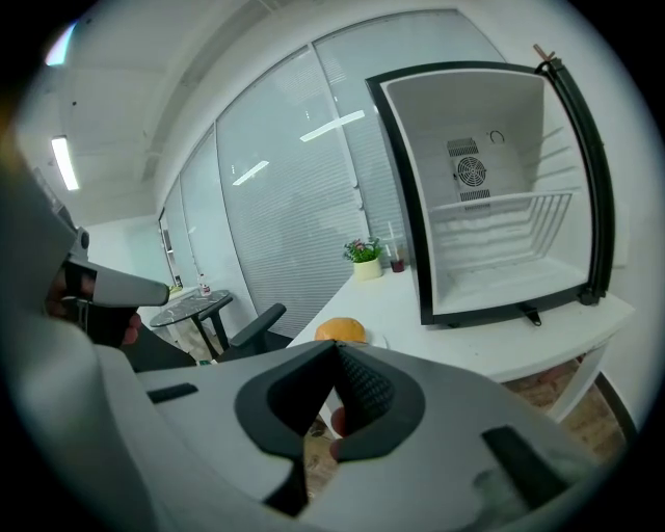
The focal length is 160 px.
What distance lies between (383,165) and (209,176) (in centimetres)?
159.2

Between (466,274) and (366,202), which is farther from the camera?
(366,202)

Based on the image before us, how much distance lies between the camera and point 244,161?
3.167 feet

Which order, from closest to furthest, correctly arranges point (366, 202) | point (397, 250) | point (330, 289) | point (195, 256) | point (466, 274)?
point (466, 274), point (397, 250), point (366, 202), point (330, 289), point (195, 256)

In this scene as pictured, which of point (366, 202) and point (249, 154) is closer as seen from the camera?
point (366, 202)

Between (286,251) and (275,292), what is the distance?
35.1 cm

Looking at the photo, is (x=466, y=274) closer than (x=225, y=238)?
Yes

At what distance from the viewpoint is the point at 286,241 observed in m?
0.981

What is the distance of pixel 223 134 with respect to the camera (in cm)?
100.1

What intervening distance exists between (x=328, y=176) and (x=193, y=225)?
5.960 feet

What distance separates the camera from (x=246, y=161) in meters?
0.959

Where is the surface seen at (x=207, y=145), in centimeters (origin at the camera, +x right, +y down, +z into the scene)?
(-129.3, -119.6, 112.2)

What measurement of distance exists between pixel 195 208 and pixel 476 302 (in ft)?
7.499

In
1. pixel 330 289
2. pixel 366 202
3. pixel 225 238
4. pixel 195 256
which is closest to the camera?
pixel 366 202

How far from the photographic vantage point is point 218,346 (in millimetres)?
1607

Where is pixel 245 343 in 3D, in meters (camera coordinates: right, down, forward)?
(-0.281, 0.260, 0.432)

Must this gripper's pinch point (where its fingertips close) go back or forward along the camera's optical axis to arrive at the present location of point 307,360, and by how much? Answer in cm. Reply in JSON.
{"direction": "back", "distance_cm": 3.2}

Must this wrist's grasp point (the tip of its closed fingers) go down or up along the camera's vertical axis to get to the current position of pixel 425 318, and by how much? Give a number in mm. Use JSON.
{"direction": "down", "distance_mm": 48}

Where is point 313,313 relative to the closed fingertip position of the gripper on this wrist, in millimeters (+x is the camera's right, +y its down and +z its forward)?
(-131, 297, 935)

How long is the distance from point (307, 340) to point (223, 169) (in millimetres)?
1516

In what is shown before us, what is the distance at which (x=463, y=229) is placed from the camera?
0.352 m

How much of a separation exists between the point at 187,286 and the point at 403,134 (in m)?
3.164

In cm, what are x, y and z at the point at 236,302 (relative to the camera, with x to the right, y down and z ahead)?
(-98.8, 41.4, 142.4)

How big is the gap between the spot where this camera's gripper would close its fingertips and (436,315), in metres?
0.234

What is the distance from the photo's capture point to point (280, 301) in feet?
3.771

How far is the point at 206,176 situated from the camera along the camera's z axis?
1.205 metres

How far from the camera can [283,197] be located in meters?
0.913
